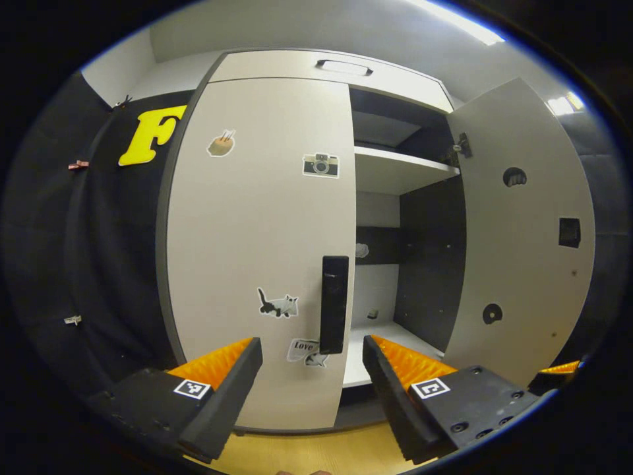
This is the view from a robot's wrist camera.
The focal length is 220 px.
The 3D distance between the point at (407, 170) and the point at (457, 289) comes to 11 in.
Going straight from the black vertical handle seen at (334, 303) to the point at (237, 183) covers 8 in.
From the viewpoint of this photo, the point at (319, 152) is 10 in away.
